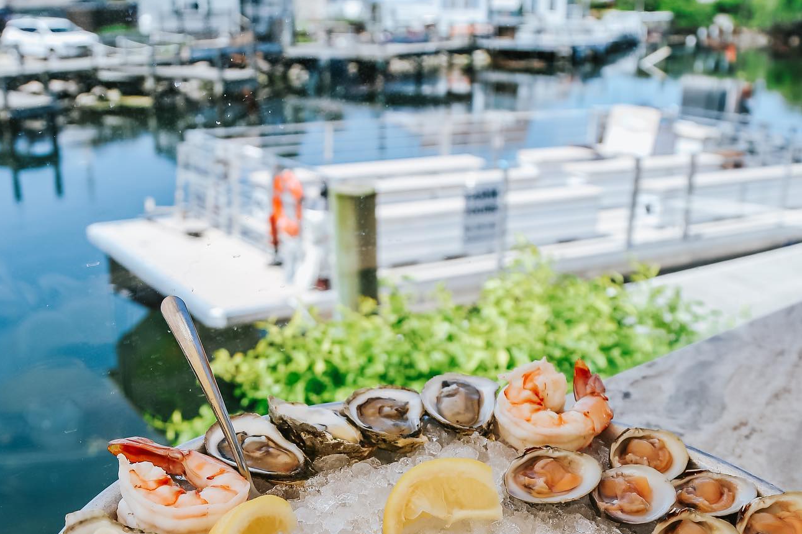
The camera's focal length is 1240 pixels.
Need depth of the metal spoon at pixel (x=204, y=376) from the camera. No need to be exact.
69 cm.
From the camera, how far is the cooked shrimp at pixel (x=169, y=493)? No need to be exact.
66 cm.
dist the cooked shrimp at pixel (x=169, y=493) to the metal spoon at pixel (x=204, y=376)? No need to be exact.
7 cm.
